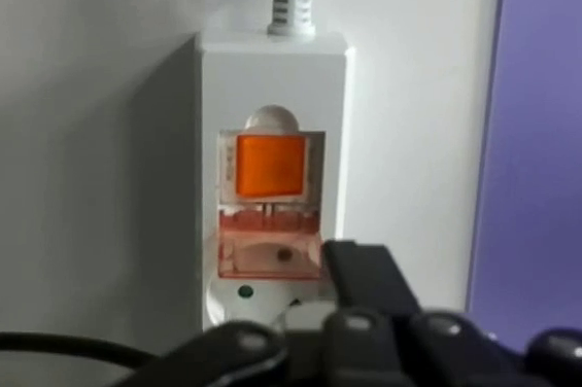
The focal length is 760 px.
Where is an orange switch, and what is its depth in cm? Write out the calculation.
Pixel: (272, 155)
Endpoints: (236, 166), (305, 166)
Apparent size = 305 − 236 = 69 px
Physical size ≈ 2.2 cm
Distance from the camera = focal length × physical size ÷ apparent size = 760 × 2.2 ÷ 69 = 24.2 cm
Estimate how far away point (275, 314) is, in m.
0.256
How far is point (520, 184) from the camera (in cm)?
27.9
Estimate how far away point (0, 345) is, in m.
0.301
